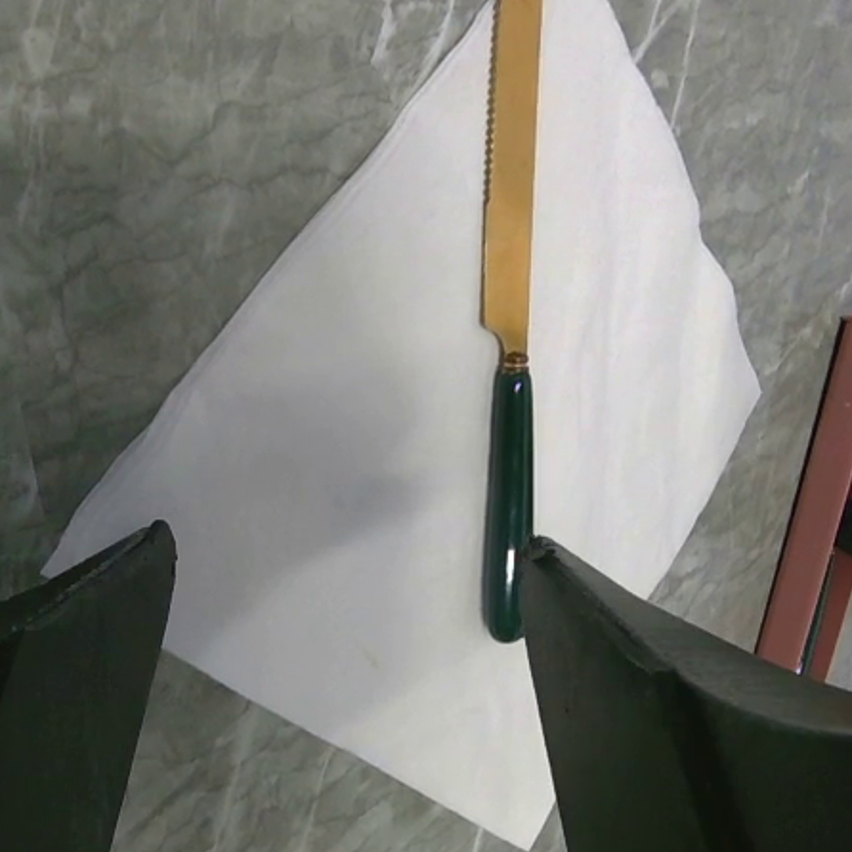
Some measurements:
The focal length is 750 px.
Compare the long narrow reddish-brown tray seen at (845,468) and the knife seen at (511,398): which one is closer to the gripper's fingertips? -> knife
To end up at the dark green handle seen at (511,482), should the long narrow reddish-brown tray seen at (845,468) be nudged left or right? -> left
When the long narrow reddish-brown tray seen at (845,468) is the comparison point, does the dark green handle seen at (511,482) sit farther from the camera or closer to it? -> closer
